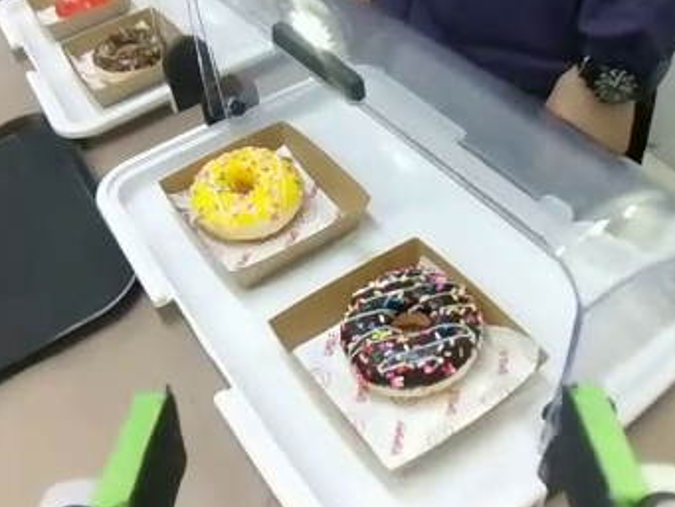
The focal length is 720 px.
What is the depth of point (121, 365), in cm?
50.4
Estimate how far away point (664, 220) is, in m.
0.322
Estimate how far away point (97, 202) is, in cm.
60.1
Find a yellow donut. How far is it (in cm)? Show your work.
Pixel: (250, 191)
Endpoints: (191, 194), (303, 194)
Size in the image = 303 - 191 = 112 px
Actual size ≈ 9.1 cm
Distance = focal length · actual size / size in the image = 720 · 9.1 / 112 = 58.5 cm
